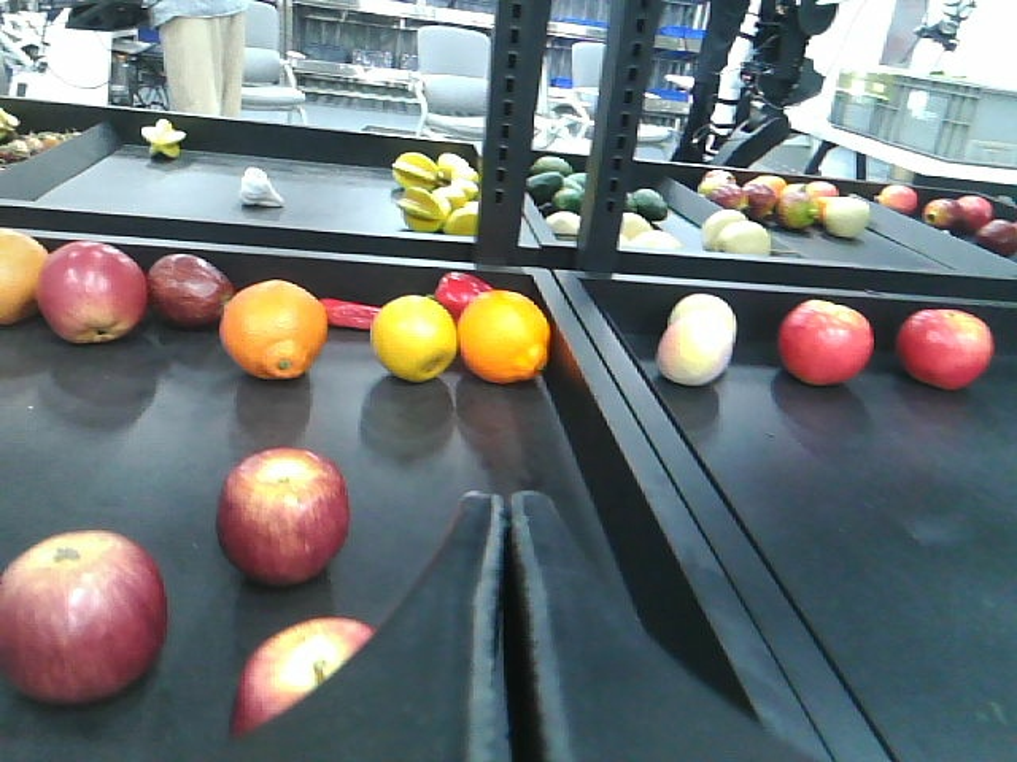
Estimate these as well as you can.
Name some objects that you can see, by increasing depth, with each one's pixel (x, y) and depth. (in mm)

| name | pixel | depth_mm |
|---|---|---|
| red apple | [293, 662] | 352 |
| red apple | [85, 613] | 376 |
| red apple | [283, 518] | 462 |
| orange fruit | [275, 329] | 709 |
| dark red apple | [86, 291] | 734 |
| orange fruit | [504, 337] | 759 |
| dark red apple | [188, 291] | 800 |
| red apple | [820, 342] | 850 |
| red chili pepper | [455, 291] | 866 |
| red chili pepper | [340, 313] | 872 |
| red apple | [941, 348] | 888 |
| dark red apple | [998, 237] | 1504 |
| dark red apple | [760, 197] | 1581 |
| red apple | [973, 211] | 1678 |
| dark red apple | [939, 213] | 1690 |
| red apple | [819, 188] | 1698 |
| red apple | [900, 197] | 1737 |

